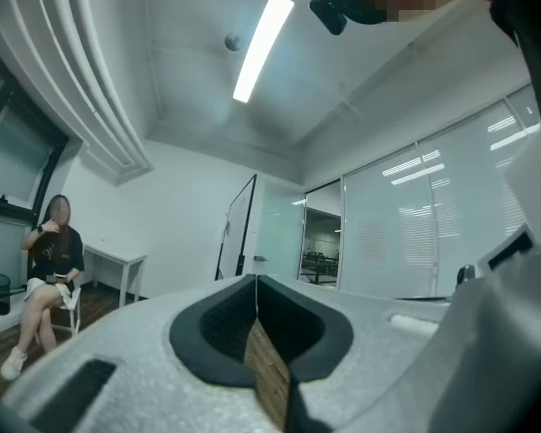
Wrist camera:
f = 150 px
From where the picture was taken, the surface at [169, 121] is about 2.17 meters away.
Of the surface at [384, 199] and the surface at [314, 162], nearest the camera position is the surface at [384, 199].
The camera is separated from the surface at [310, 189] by 2.90 meters.
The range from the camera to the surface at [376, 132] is 1.75 meters.
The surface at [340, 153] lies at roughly 2.34 meters from the camera.
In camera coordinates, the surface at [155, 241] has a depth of 1.84 meters.
